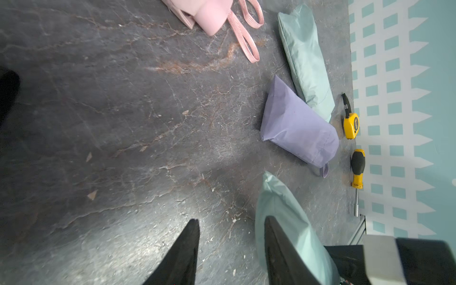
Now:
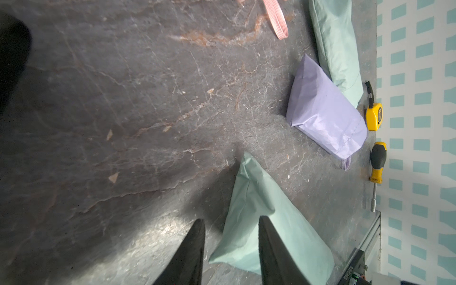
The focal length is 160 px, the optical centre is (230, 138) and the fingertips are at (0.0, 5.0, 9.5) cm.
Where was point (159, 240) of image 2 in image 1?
[136, 252]
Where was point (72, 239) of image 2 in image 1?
[52, 252]
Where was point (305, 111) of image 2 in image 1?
[275, 126]
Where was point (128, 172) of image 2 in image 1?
[106, 189]
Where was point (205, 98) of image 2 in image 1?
[180, 119]
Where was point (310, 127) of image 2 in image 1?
[282, 141]
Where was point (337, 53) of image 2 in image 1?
[306, 73]
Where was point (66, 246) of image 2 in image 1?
[45, 259]
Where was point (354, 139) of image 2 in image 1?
[327, 149]
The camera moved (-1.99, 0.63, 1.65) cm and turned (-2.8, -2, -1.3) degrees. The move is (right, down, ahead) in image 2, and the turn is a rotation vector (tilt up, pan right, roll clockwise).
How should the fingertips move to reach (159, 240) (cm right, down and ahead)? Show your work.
Match in image 1: (136, 252)
Lens distortion: small
Corrected for the turn = (136, 252) rotated by (2.8, 2, 1.3) degrees = (144, 237)
Parallax in x = 144 - 159 = -15 px
Pixels from centre = 144 - 230 = -86 px
Depth = (focal length * move right - pixels from centre * move ahead) / parallax = (160 * (-1.99) - (-86) * 1.65) / (-15) = (-318.4 - (-141.9)) / (-15) = -176.5 / (-15) = 11.8 cm
Right of the camera ≈ -5.2 cm
Down from the camera ≈ 7.1 cm
From the fingertips = (right, down, depth) - fingertips = (-5.2, 7.1, 11.8) - (0.0, 5.0, 9.5) = (-5.2, 2.1, 2.3) cm
Between the fingers? no
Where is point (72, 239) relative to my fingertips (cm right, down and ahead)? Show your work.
Match in image 1: (52, 252)
Lens distortion: small
Corrected for the turn = (52, 252) rotated by (2.8, 2, 1.3) degrees = (67, 233)
Parallax in y = 233 - 239 = -6 px, too small to triangulate
Depth by eye ≈ 8.7 cm
Right of the camera ≈ -8.6 cm
Down from the camera ≈ 5.1 cm
From the fingertips = (right, down, depth) - fingertips = (-8.6, 5.1, 8.7) - (0.0, 5.0, 9.5) = (-8.6, 0.1, -0.8) cm
Between the fingers? no
